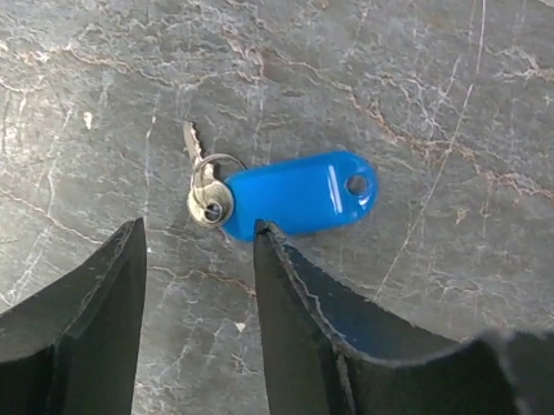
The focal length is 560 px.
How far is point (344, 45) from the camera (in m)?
0.171
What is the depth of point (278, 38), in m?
0.172
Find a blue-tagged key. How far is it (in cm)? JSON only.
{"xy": [311, 193], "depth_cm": 16.1}
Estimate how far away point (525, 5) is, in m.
0.170
